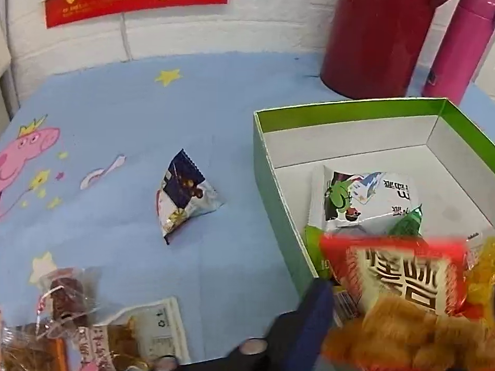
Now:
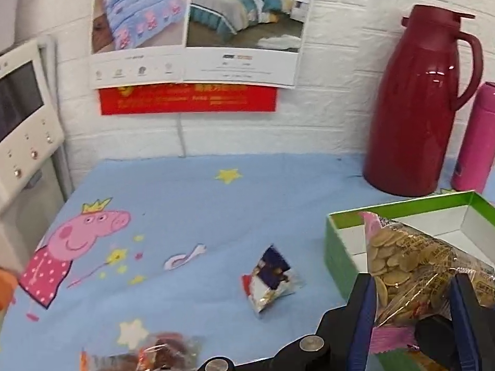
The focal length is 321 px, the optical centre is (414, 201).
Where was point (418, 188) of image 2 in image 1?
[381, 93]
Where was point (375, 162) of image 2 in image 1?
[334, 60]
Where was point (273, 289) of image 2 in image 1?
[181, 207]
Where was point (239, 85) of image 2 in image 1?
out of view
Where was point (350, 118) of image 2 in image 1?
[313, 13]
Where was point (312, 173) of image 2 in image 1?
[261, 72]
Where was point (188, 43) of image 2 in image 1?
out of view
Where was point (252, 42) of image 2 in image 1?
out of view
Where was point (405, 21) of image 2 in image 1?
out of view
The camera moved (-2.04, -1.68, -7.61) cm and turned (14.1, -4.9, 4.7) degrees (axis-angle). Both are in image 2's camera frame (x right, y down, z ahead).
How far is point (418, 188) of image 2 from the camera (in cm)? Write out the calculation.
In image 1: (381, 93)
Lens distortion: small
Without the rotation = (381, 93) rotated by (-14.1, 4.9, -4.7) degrees = (404, 178)
Disparity in x = 404 - 418 = -14 px
Pixels from centre = 404 - 414 = -10 px
Depth = (focal length * move right - pixels from centre * move ahead) / disparity = (321 * (-2.04) - (-10) * (-7.61)) / (-14) = (-654.84 - 76.1) / (-14) = -730.94 / (-14) = 52.2 cm
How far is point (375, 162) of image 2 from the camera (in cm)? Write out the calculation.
In image 1: (334, 60)
Lens distortion: too large to triangulate
Depth by eye ~ 52.0 cm
